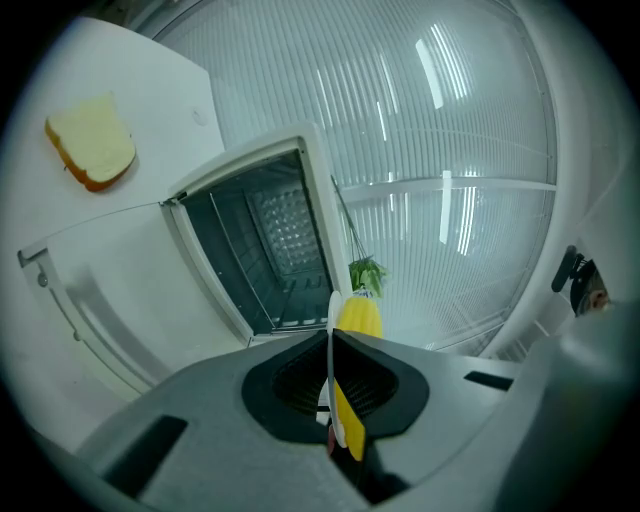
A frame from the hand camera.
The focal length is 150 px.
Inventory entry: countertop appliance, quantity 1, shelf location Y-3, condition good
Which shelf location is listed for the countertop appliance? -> The countertop appliance is listed at shelf location Y-3.
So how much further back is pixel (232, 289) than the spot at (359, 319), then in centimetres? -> 15.8
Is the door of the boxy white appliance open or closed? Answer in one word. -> Open
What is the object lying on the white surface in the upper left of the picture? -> It is a slice of bread with a brown crust.
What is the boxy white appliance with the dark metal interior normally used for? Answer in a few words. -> Heating or toasting food
